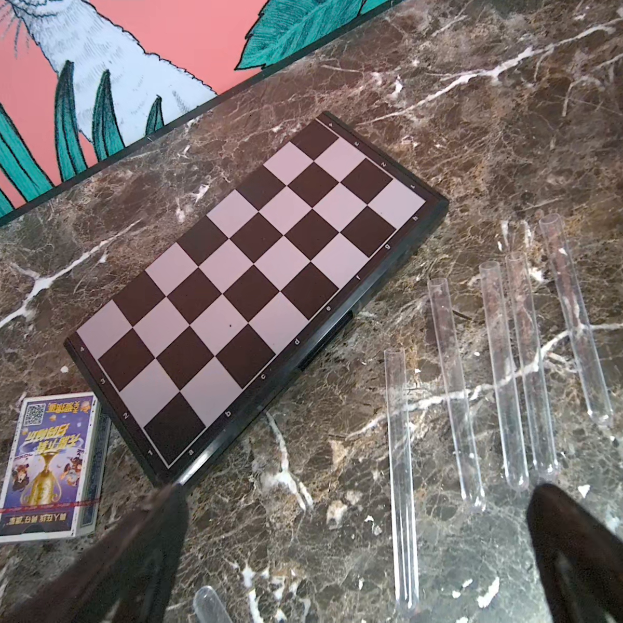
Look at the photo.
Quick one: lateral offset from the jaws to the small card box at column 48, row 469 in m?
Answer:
Left by 0.211 m.
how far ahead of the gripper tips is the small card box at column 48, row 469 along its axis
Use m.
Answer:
0.105 m.
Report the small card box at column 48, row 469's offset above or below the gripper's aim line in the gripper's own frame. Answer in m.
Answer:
Down by 0.118 m.
